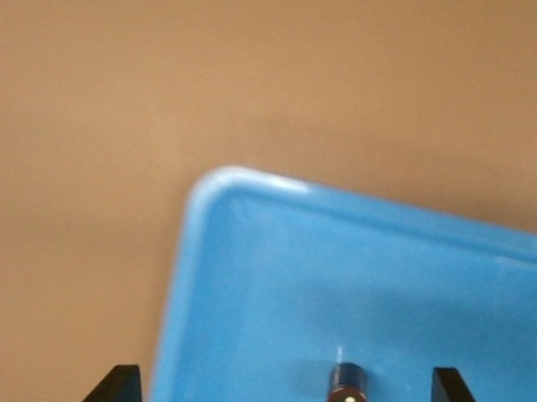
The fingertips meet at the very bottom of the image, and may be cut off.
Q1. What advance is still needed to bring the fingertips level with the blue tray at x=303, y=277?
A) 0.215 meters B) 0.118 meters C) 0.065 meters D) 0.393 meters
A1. A

